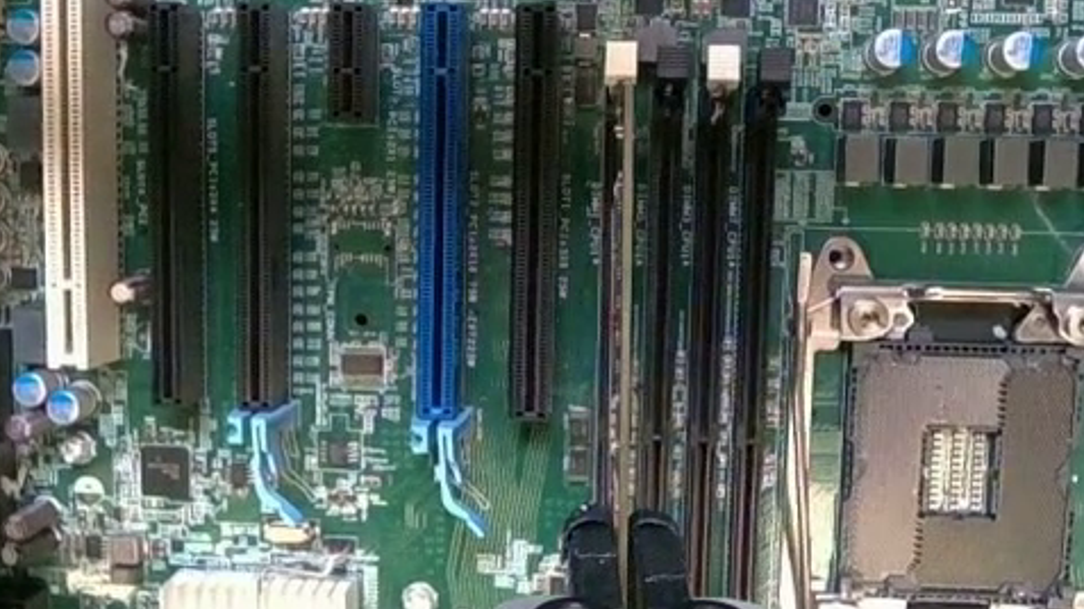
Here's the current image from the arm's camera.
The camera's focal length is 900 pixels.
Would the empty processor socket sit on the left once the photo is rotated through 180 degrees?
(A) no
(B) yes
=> (B) yes
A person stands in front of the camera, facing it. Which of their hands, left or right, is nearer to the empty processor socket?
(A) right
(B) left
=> (B) left
